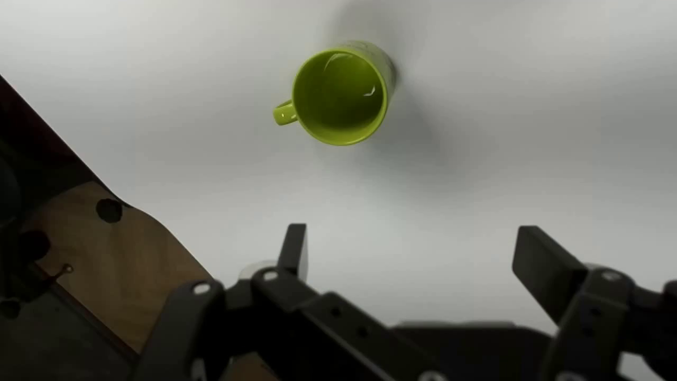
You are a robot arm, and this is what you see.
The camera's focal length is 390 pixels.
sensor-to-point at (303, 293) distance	10.5 centimeters.
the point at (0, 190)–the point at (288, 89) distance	128.6 centimeters.
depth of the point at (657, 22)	34.3 centimeters.
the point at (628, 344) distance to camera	11.5 centimeters.
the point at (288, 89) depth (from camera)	43.8 centimeters.
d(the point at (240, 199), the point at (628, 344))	46.1 centimeters.
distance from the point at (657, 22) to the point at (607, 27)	3.9 centimeters.
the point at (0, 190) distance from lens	122.3 centimeters.
